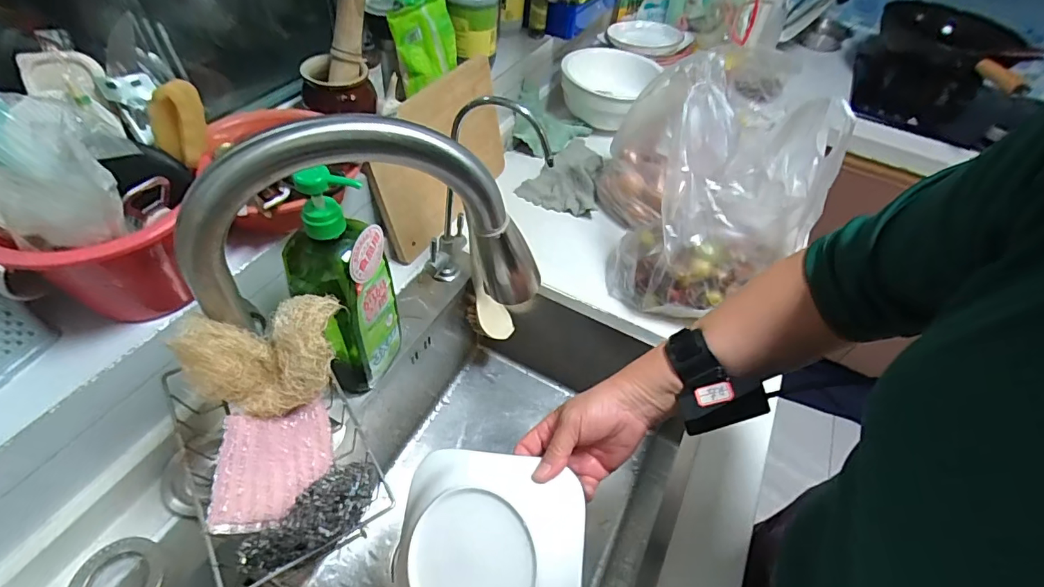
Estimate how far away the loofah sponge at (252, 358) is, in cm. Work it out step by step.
Endpoints: (170, 340), (340, 308)
Actual size ≈ 12.9 cm
Size in the image = √((340 − 170)² + (340 − 308)²) = 173 px
Focal length ≈ 490 px
Distance = focal length × actual size ÷ size in the image = 490 × 12.9 ÷ 173 = 36.5 cm
